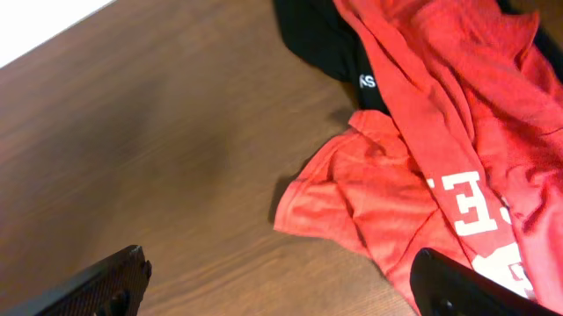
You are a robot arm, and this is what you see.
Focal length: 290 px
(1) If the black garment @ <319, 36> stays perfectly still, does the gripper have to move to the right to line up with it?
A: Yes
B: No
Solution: A
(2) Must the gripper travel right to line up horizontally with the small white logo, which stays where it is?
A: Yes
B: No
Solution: A
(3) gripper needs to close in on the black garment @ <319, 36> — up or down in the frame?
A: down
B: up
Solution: B
